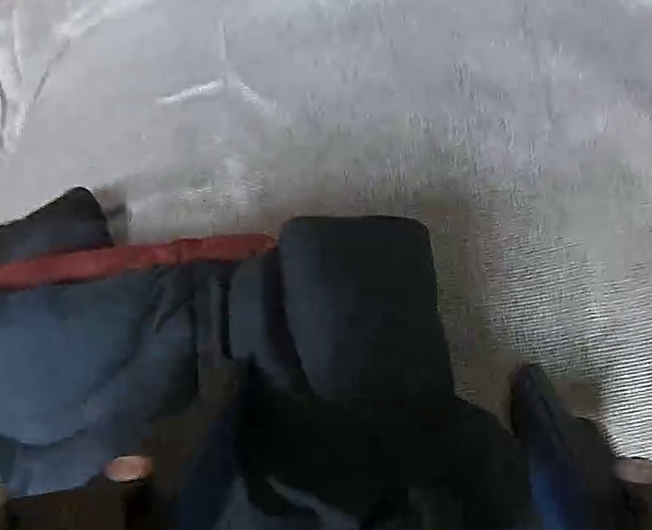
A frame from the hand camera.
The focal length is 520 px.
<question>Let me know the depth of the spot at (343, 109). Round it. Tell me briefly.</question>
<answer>The depth of the spot at (343, 109) is 0.22 meters.</answer>
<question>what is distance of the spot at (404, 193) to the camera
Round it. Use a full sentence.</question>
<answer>Measured from the camera, the spot at (404, 193) is 0.19 meters away.</answer>
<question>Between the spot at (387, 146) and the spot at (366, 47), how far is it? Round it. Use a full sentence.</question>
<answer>The estimated distance from the spot at (387, 146) to the spot at (366, 47) is 0.06 meters.</answer>
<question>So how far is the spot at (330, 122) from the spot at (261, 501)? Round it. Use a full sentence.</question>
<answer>Taking depth into account, the spot at (330, 122) and the spot at (261, 501) are 0.16 meters apart.</answer>
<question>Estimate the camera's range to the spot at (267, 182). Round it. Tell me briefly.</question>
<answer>The spot at (267, 182) is at a depth of 0.22 meters.</answer>
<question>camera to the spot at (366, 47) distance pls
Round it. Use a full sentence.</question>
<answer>Looking through the camera, the spot at (366, 47) is about 0.22 meters away.</answer>
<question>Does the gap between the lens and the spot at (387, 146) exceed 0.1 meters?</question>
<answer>yes</answer>
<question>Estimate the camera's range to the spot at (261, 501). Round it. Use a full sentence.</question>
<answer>Judging by eye, the spot at (261, 501) is 0.11 meters from the camera.</answer>
